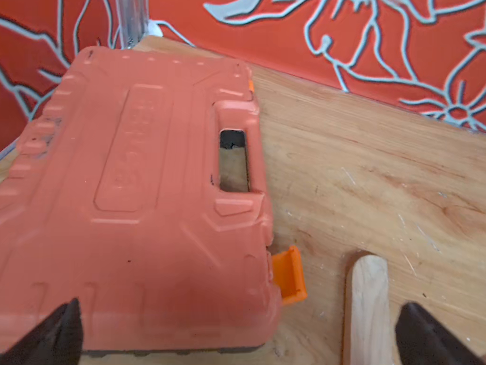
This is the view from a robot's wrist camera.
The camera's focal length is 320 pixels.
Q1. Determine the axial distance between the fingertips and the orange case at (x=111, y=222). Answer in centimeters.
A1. 9.9 cm more.

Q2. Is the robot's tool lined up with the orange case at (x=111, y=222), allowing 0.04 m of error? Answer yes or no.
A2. No.

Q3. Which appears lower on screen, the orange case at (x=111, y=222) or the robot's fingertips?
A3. In the image, the robot's fingertips appear lower than the orange case at (x=111, y=222).

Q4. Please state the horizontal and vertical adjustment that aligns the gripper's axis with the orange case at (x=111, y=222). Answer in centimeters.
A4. It's 8.4 cm to the left and 5.0 cm down.

